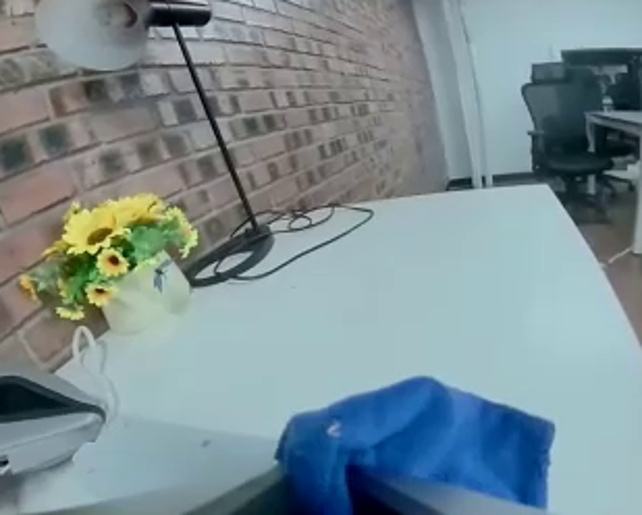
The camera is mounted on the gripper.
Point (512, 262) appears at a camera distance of 282 mm.
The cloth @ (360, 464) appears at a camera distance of 85 mm.
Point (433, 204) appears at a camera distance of 529 mm.
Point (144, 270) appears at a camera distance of 367 mm.
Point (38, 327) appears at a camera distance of 333 mm.
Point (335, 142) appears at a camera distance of 1120 mm.
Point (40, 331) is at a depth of 335 mm.
